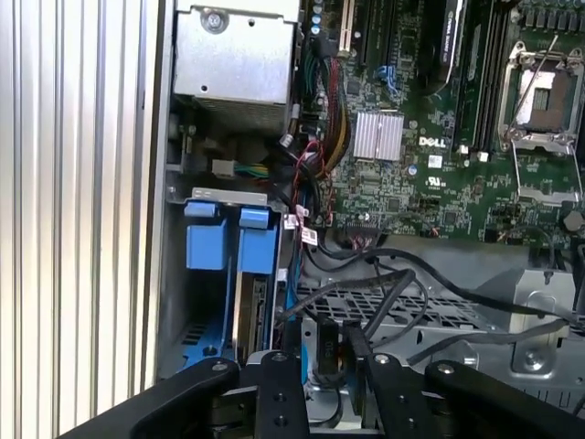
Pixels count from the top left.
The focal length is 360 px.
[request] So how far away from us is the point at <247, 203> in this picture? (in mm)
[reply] The point at <247, 203> sits about 213 mm away.
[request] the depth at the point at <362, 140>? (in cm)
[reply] Depth: 33.9 cm.
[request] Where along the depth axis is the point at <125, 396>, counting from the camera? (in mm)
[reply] Roughly 374 mm from the viewpoint.
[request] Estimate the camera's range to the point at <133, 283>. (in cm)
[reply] The camera is 36.4 cm from the point at <133, 283>.
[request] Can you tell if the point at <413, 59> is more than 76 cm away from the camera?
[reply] no
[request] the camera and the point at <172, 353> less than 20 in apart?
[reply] yes
